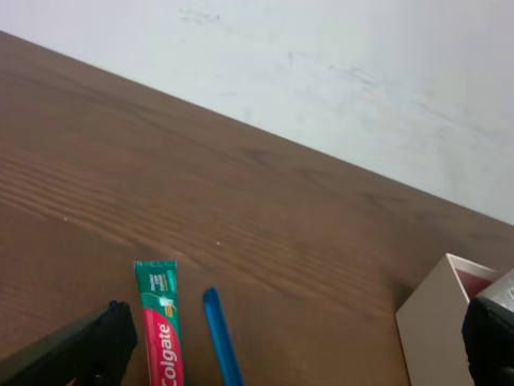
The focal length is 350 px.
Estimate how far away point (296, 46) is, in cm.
54.3
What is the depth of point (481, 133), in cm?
59.7
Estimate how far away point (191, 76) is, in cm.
57.6
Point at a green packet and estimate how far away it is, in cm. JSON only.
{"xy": [155, 272], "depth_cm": 28.3}
